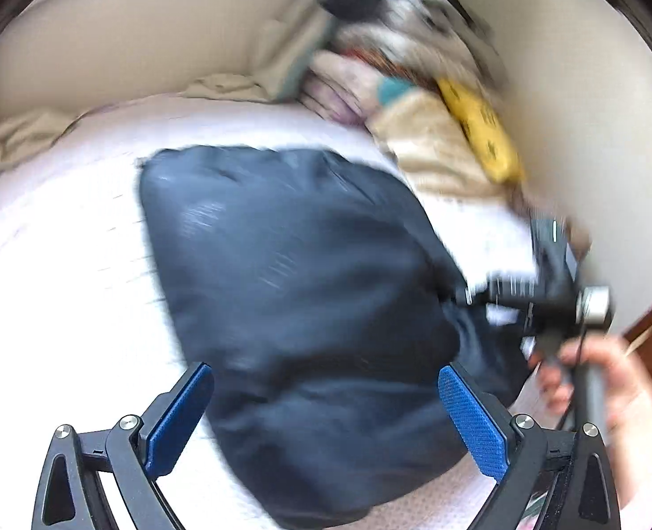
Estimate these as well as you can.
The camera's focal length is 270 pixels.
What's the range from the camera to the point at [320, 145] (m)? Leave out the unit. 0.521
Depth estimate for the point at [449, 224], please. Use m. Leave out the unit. 0.434
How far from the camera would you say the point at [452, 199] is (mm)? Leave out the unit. 499
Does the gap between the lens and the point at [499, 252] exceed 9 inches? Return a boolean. True
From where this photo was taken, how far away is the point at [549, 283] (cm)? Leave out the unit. 17.6
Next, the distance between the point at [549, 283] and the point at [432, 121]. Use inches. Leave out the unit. 20.1
